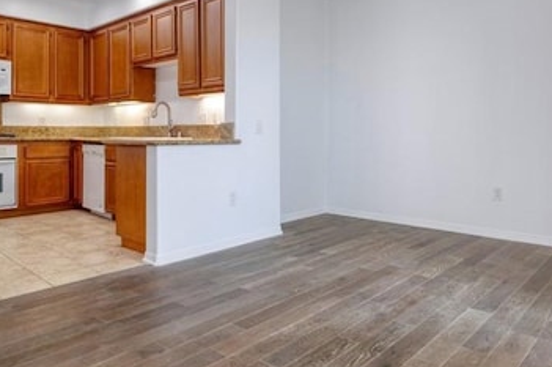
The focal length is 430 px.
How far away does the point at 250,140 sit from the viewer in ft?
13.5

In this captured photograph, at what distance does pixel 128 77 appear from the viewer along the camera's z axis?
5.52m

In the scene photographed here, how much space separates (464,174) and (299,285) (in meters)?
2.33

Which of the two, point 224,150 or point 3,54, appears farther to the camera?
point 3,54

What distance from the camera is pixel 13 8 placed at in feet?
18.6

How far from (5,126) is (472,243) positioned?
596 cm

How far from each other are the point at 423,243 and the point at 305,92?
2340mm

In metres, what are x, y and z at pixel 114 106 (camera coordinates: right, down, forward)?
(-2.35, -1.17, 6.57)

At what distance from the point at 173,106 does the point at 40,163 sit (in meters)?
1.86

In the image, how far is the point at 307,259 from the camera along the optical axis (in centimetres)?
356

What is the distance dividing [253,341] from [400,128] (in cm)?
327

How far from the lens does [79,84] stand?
630cm

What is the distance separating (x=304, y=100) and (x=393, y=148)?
4.09 feet

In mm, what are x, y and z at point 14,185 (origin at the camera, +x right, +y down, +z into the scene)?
(-3107, -18, 5612)

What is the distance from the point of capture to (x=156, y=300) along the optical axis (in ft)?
9.23

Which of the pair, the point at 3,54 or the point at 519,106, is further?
the point at 3,54

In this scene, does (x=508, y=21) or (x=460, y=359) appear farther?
(x=508, y=21)

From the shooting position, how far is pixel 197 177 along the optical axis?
12.3 feet

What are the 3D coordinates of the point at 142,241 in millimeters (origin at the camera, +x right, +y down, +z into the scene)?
(-1075, 459, 3769)

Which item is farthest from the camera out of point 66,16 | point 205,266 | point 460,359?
point 66,16

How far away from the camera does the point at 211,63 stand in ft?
14.0

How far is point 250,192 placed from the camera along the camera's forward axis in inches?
164

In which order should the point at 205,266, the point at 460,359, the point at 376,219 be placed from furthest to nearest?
1. the point at 376,219
2. the point at 205,266
3. the point at 460,359
